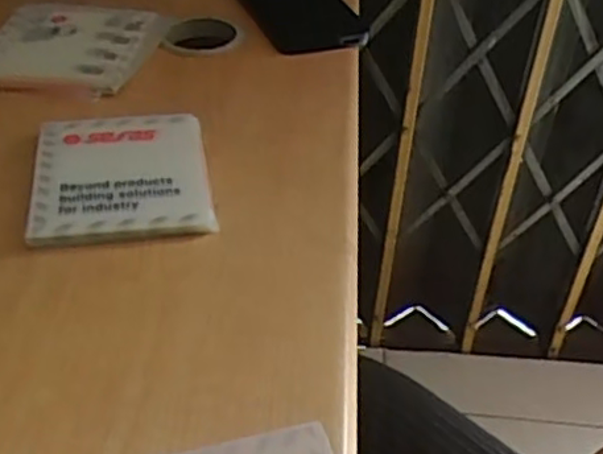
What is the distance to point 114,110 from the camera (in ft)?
1.60

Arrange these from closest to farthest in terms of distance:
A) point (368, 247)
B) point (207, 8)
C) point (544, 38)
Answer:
1. point (207, 8)
2. point (544, 38)
3. point (368, 247)

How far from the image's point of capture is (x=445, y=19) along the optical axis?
1.05 meters

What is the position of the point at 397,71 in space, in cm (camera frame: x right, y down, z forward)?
(13.2, -21.3, 104.7)

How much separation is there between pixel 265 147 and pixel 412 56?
0.61 meters

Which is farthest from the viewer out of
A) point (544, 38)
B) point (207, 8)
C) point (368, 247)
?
point (368, 247)

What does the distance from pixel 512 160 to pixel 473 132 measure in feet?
0.25

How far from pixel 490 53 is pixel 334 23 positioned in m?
0.32

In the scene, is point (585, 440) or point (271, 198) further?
point (585, 440)

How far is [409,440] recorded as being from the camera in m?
0.56

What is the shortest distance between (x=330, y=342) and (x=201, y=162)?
14.8 centimetres

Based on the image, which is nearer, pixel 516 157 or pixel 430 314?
pixel 516 157

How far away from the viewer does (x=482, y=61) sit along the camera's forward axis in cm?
102.5

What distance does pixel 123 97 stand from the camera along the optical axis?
49.9 centimetres

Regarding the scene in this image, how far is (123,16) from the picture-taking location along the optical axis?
1.859 ft

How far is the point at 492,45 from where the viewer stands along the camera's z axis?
1.00 m

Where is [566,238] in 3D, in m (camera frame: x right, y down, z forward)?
(0.419, 0.018, 1.215)

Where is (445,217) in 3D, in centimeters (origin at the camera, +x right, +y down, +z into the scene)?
(22.4, -1.5, 119.3)

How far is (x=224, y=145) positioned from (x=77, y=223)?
0.373 feet

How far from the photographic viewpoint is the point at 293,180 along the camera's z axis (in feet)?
1.45

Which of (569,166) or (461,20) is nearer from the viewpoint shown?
(461,20)

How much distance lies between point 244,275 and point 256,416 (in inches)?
3.34

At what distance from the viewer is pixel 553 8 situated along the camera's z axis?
0.98 meters
